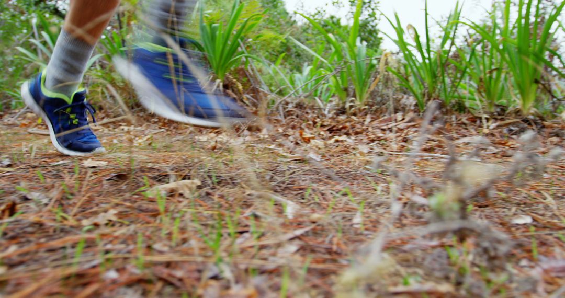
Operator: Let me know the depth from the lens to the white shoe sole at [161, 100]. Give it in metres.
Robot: about 0.771 metres
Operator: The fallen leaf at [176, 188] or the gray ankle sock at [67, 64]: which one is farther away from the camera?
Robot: the gray ankle sock
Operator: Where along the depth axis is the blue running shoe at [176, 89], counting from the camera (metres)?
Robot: about 0.728 metres
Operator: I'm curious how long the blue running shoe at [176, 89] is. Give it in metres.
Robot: about 0.266 metres
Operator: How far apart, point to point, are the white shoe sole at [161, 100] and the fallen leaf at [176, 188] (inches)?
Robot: about 8.7 inches
